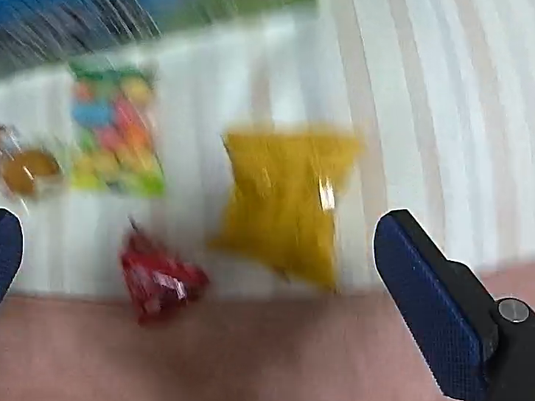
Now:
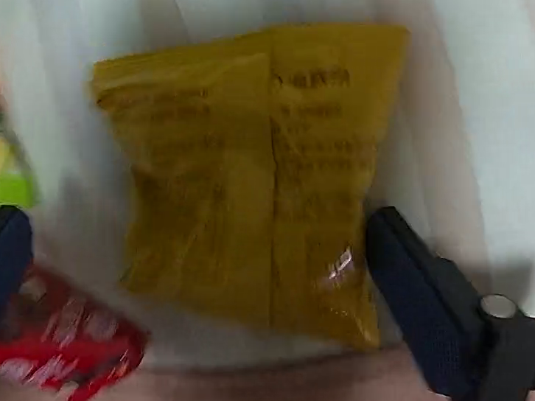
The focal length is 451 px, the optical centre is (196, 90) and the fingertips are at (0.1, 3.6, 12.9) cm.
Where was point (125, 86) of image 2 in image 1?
[244, 145]
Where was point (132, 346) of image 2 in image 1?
[199, 282]
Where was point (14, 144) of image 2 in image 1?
[158, 163]
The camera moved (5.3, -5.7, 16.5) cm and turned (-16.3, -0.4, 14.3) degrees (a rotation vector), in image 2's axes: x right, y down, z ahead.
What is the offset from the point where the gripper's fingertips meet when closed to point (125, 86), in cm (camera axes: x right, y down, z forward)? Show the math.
In image 1: (244, 145)
Lens distortion: small
Without the rotation = (244, 145) rotated by (16.3, 0.4, -14.3) degrees = (244, 3)
Parallax in x = 244 - 125 = 119 px
Pixels from centre = 244 - 196 = 48 px
Depth = (focal length · move right - pixels from centre · move ahead) / parallax = (451 · 5.3 - 48 · 16.5) / 119 = (2390.3 - 792) / 119 = 1598.3 / 119 = 13.4 cm
Right of the camera = (x - centre x) · depth / focal length = (125 - 196) · 13.4 / 451 = -2.1 cm
Down from the camera = (y - centre y) · depth / focal length = (86 - 90) · 13.4 / 451 = -0.1 cm
Offset = (right, down, depth) - fingertips = (-2.1, -0.1, 13.4) - (0.1, 3.6, 12.9) = (-2.2, -3.7, 0.5) cm
If I closed now, would that point be between the fingertips? no
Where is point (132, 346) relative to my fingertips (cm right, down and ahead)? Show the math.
In image 1: (199, 282)
Lens distortion: noticeable, but triangulation still works here
Without the rotation = (199, 282) rotated by (16.3, 0.4, -14.3) degrees = (230, 138)
Parallax in y = 138 - 346 = -208 px
Pixels from centre = 138 - 90 = 48 px
Depth = (focal length · move down - pixels from centre · move ahead) / parallax = (451 · (-5.7) - 48 · 16.5) / (-208) = (-2570.7 - 792) / (-208) = -3362.7 / (-208) = 16.2 cm
Right of the camera ≈ -2.6 cm
Down from the camera ≈ 10.5 cm
Offset = (right, down, depth) - fingertips = (-2.6, 10.5, 16.2) - (0.1, 3.6, 12.9) = (-2.7, 6.9, 3.3) cm
If I closed now, would that point be between the fingertips? no
